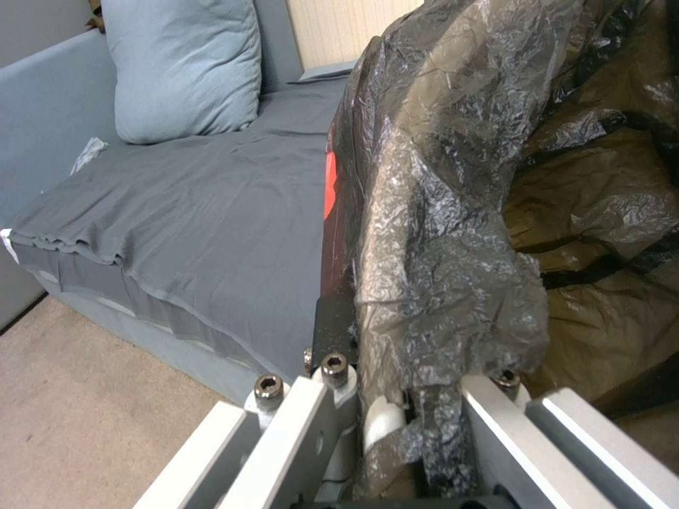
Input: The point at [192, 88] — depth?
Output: ~93.1 cm.
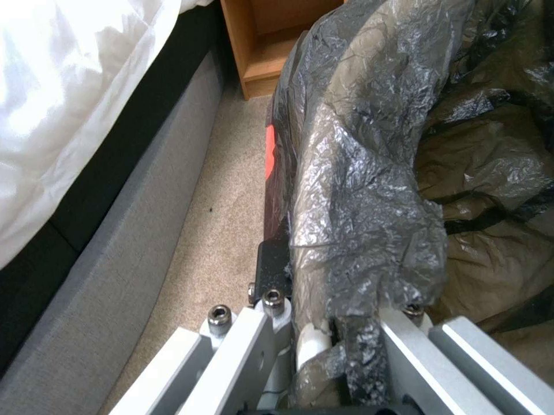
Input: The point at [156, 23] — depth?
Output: ~52.6 cm.
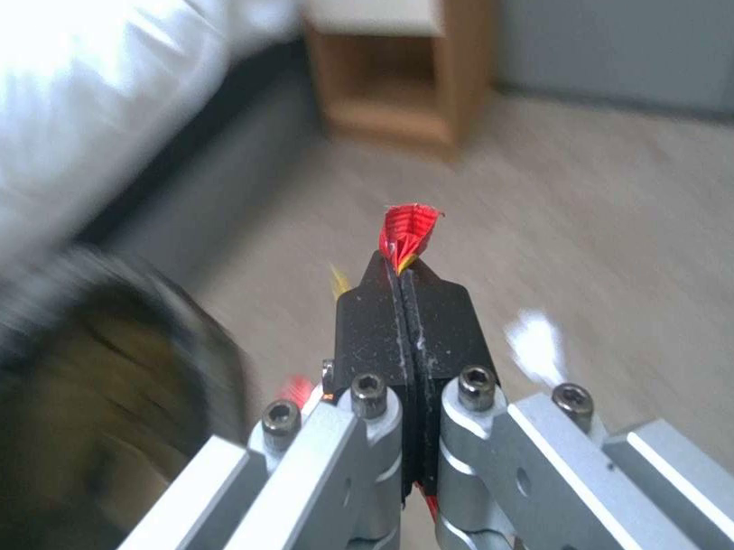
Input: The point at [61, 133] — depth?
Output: ~57.0 cm.
